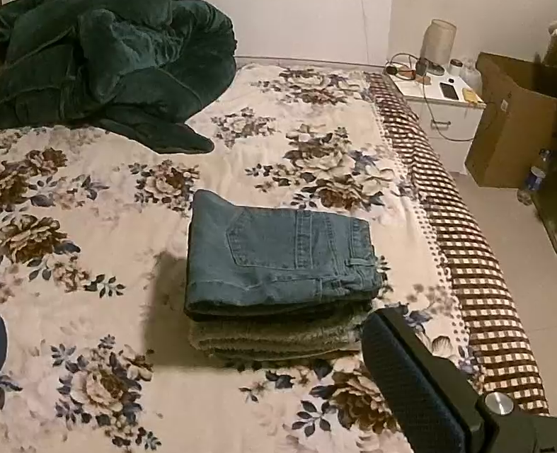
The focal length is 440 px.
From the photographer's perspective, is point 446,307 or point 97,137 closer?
point 446,307

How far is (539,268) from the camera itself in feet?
5.752

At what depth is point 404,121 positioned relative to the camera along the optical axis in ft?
5.008

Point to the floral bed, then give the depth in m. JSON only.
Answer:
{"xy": [64, 452], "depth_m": 0.585}

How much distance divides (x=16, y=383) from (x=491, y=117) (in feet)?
7.194

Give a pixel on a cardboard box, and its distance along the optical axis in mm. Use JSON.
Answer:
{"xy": [518, 134], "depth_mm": 1881}

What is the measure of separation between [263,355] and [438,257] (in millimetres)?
502

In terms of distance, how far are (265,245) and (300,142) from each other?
68.4 cm

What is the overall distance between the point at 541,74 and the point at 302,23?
4.850 feet

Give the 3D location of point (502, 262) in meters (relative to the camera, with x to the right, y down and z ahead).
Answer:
(1.011, 0.177, 1.760)

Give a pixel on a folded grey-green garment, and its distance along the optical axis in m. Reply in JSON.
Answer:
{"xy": [272, 337], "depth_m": 0.706}

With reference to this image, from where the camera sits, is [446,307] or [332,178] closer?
[446,307]

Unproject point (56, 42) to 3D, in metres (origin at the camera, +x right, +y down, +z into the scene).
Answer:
(-0.733, -0.624, 1.231)

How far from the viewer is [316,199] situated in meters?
1.135

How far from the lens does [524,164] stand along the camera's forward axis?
1994mm

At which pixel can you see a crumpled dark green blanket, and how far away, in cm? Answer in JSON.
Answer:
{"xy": [100, 63], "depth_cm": 116.2}

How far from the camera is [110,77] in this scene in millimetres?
1161

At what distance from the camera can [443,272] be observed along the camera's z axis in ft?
3.197

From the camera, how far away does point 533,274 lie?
172.3cm

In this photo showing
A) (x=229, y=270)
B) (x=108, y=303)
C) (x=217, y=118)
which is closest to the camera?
(x=229, y=270)

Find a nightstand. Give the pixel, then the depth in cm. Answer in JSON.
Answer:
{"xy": [443, 105], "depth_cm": 180.2}

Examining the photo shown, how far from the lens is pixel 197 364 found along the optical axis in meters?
0.754
